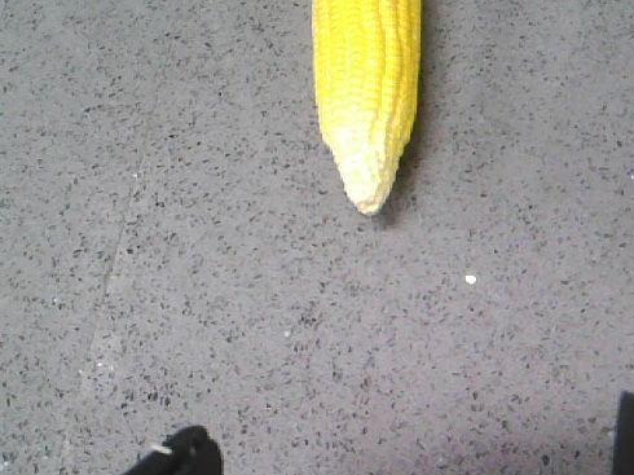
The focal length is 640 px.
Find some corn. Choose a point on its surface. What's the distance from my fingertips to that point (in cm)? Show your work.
Where the fingertips would meet: pixel (426, 468), depth ≈ 11.7 cm
Corn: pixel (366, 36), depth ≈ 26.3 cm
Ahead = object depth − fingertip depth = 26.3 − 11.7 = 14.6 cm
Right of the fingertips ≈ -2.1 cm
Down from the fingertips ≈ -13.7 cm
Total distance = √(ahead² + right² + down²) = √(14.6² + (-2.1)² + (-13.7)²) = 20.1 cm
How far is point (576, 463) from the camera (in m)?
0.228
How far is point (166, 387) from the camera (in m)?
0.245
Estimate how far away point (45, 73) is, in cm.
31.6
